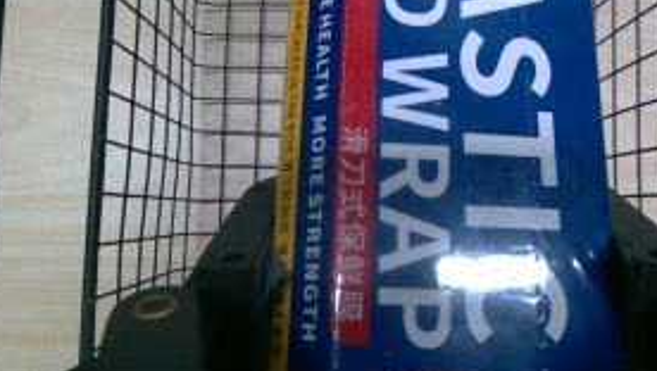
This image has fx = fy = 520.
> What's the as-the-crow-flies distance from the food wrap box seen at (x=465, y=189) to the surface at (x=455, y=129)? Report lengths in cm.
0.9 cm
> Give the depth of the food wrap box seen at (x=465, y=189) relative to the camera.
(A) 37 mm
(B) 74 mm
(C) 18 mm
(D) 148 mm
B
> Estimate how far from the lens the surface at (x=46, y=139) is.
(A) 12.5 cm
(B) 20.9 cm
B
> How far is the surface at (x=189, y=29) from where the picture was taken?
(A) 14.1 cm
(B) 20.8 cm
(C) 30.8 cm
B
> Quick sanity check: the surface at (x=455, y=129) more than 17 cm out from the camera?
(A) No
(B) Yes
A
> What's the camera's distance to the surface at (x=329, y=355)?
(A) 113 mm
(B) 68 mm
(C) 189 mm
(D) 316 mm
B
